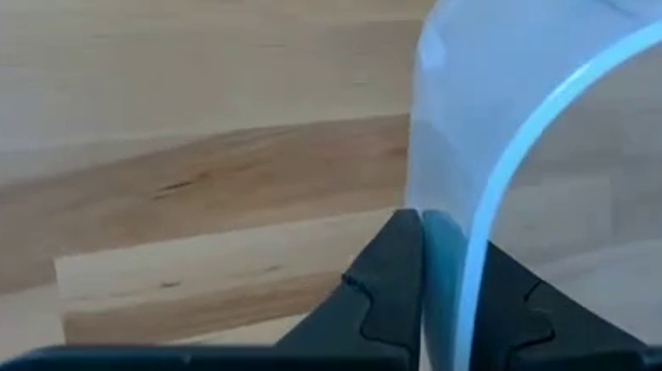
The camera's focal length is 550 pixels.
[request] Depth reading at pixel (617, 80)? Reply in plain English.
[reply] It's roughly 29.1 centimeters from the lens.
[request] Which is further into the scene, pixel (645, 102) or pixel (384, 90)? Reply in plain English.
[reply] The more distant is pixel (645, 102).
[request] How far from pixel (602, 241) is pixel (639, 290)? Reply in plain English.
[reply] Roughly 4.6 centimeters.
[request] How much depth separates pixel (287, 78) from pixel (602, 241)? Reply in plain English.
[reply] My estimate is 6.3 centimeters.
